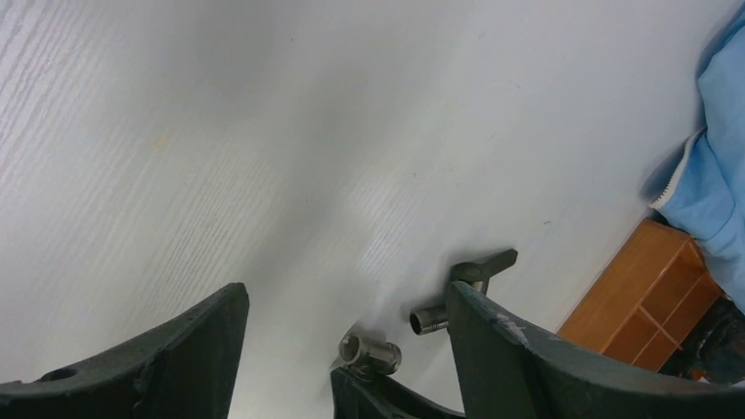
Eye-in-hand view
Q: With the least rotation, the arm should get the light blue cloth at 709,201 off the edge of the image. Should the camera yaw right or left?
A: Left.
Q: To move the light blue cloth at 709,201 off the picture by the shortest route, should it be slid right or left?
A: Right.
